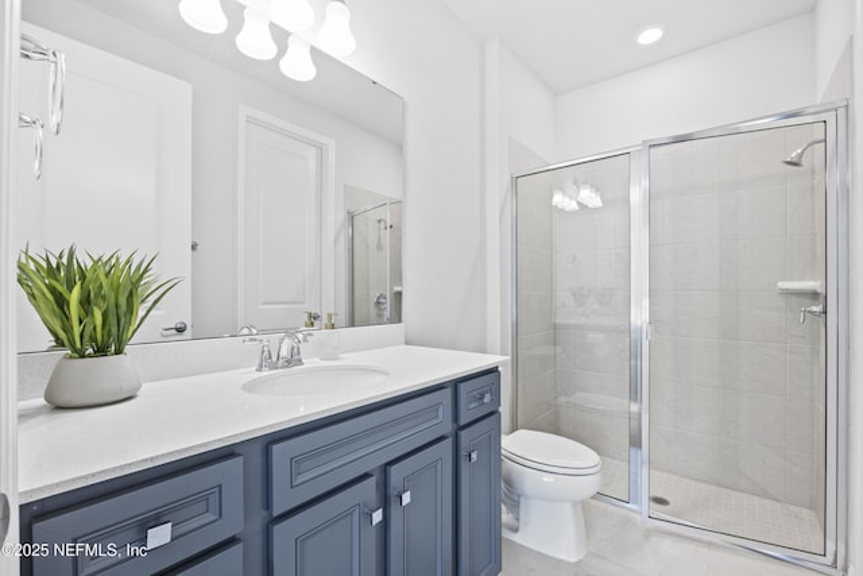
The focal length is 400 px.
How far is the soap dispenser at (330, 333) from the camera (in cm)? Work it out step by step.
Endpoints: (329, 312), (329, 360)
Actual span ≈ 18.1 cm
Span in pixels = 360 - 312 = 48 px
Depth = focal length · actual span / span in pixels = 400 · 18.1 / 48 = 150.8 cm
